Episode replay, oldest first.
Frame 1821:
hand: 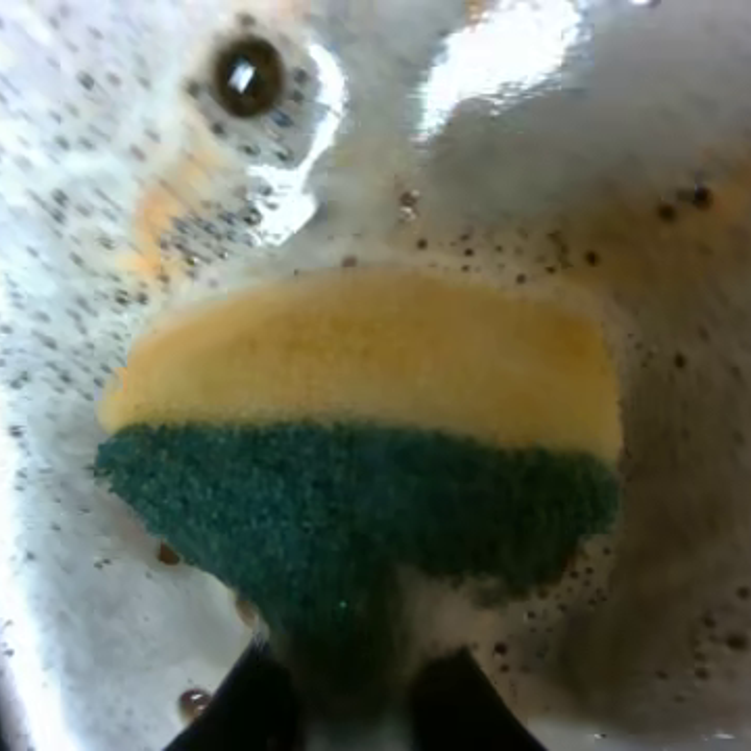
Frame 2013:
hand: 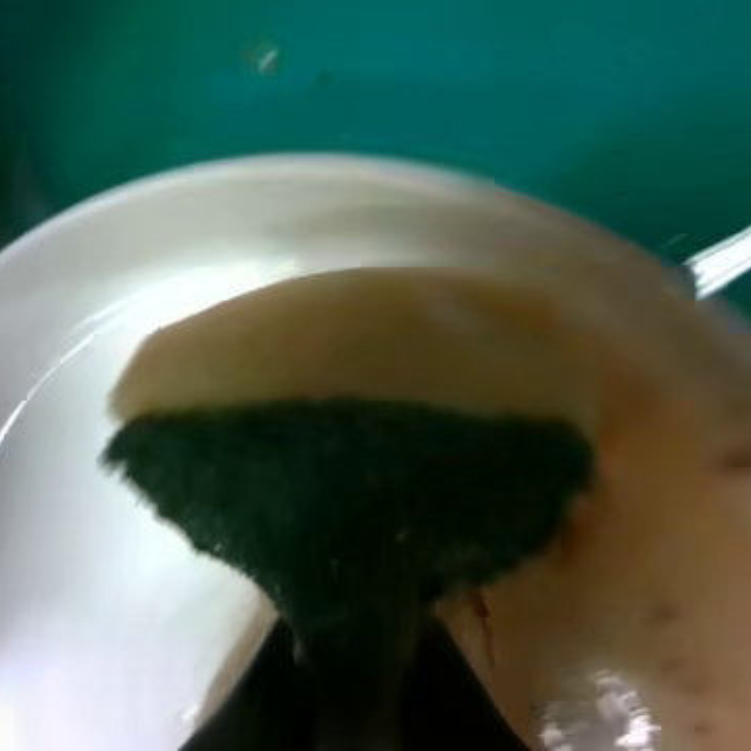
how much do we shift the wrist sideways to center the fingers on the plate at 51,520 6.1 centimetres to the left.
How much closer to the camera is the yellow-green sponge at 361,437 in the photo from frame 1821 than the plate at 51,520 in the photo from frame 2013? 6.3 centimetres.
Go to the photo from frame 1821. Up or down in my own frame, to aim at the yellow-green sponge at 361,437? Up.
